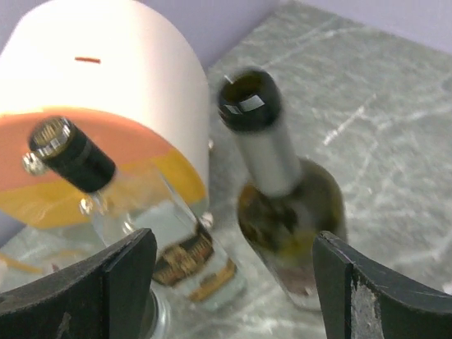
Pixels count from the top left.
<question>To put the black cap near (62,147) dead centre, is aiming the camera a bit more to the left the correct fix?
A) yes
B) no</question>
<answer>A) yes</answer>
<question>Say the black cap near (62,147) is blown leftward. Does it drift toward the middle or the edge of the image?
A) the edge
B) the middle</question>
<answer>A) the edge</answer>
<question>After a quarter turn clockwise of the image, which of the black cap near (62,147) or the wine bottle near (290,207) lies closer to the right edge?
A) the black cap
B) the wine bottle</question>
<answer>A) the black cap</answer>
